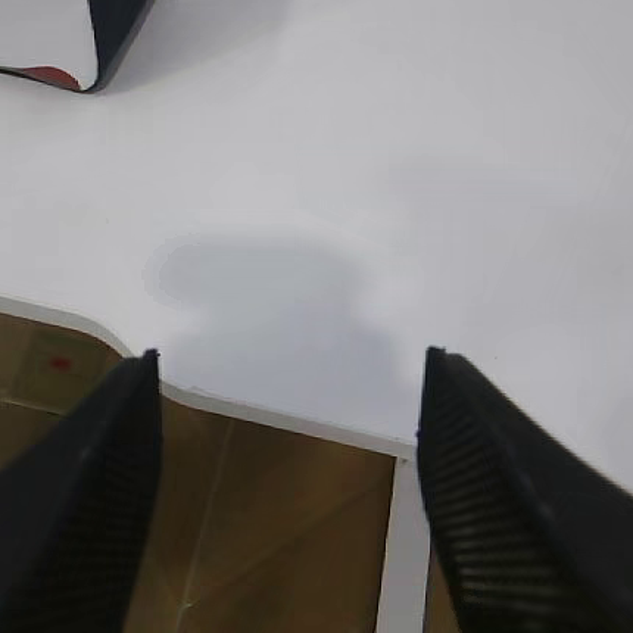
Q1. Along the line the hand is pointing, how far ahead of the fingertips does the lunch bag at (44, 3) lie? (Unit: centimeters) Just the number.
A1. 29.9

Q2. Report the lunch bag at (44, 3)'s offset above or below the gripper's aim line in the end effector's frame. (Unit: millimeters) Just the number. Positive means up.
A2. 35

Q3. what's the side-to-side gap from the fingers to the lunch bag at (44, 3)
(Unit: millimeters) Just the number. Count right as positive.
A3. -121

